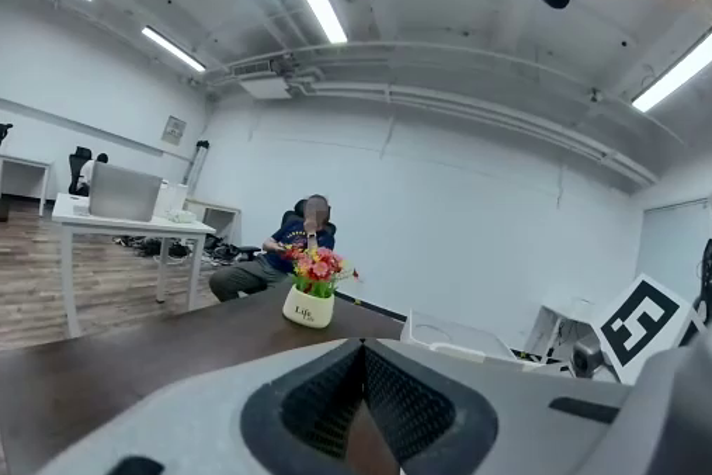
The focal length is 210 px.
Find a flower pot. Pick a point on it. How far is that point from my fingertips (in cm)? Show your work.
Where the fingertips would meet: at (373, 331), depth ≈ 11.0 cm
Flower pot: at (301, 308), depth ≈ 47.3 cm
Ahead = object depth - fingertip depth = 47.3 - 11.0 = 36.3 cm
Right of the fingertips ≈ -14.3 cm
Down from the fingertips ≈ 12.1 cm
Distance = sqrt(ahead^2 + right^2 + down^2) = sqrt(36.3^2 + (-14.3)^2 + 12.1^2) = 40.8 cm
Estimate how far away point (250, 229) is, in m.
3.36
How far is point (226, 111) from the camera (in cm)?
387.8
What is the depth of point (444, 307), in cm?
247.5
